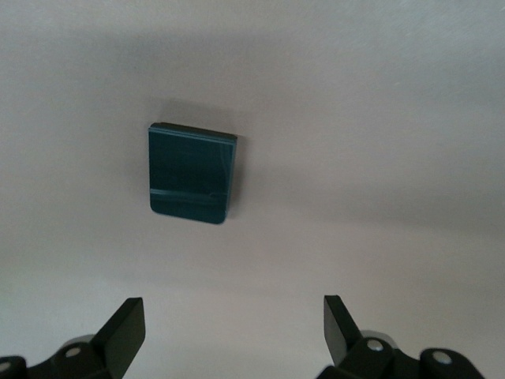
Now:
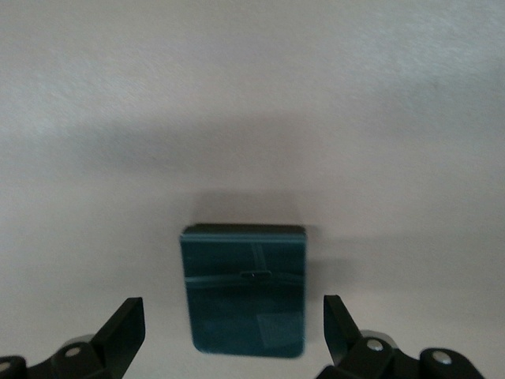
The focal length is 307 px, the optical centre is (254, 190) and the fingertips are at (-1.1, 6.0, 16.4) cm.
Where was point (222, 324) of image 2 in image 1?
[171, 194]
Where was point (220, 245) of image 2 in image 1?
[176, 138]
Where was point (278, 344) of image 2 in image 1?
[208, 213]
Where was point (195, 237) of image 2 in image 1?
[160, 130]
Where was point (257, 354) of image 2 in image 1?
[193, 218]
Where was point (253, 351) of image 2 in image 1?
[191, 216]
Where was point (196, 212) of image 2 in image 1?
[161, 113]
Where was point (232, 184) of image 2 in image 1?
[190, 96]
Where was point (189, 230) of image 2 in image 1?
[155, 125]
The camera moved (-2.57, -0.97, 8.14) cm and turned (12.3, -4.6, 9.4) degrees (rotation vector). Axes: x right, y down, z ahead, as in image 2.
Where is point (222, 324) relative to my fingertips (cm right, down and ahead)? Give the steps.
In image 1: (171, 194)
Lens distortion: small
With the camera's turn undone = (171, 194) rotated by (-12.3, 4.6, -9.4) degrees = (202, 272)
Shift in y = 272 − 324 = -52 px
Pixels from centre = 272 − 190 = 82 px
Depth = (focal length × move down − pixels from centre × move ahead) / shift = (307 × (-0.97) − 82 × 8.14) / (-52) = (-297.79 − 667.48) / (-52) = -965.27 / (-52) = 18.6 cm
Right of the camera = (x − centre x) × depth / focal length = (222 − 254) × 18.6 / 307 = -1.9 cm
Down from the camera = (y − centre y) × depth / focal length = (324 − 190) × 18.6 / 307 = 8.1 cm
From the fingertips = (right, down, depth) − fingertips = (-1.9, 8.1, 18.6) − (-1.1, 6.0, 16.4) = (-0.8, 2.1, 2.2) cm
Is that point where the fingertips would close? no
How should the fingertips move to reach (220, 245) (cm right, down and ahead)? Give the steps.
In image 1: (176, 138)
Lens distortion: small
With the camera's turn undone = (176, 138) rotated by (-12.3, 4.6, -9.4) degrees = (200, 216)
Shift in y = 216 − 245 = -29 px
Pixels from centre = 216 − 190 = 26 px
Depth = (focal length × move down − pixels from centre × move ahead) / shift = (307 × (-0.97) − 26 × 8.14) / (-29) = (-297.79 − 211.64) / (-29) = -509.43 / (-29) = 17.6 cm
Right of the camera = (x − centre x) × depth / focal length = (220 − 254) × 17.6 / 307 = -1.9 cm
Down from the camera = (y − centre y) × depth / focal length = (245 − 190) × 17.6 / 307 = 3.2 cm
From the fingertips = (right, down, depth) − fingertips = (-1.9, 3.2, 17.6) − (-1.1, 6.0, 16.4) = (-0.8, -2.8, 1.2) cm
Is that point where the fingertips would close? no
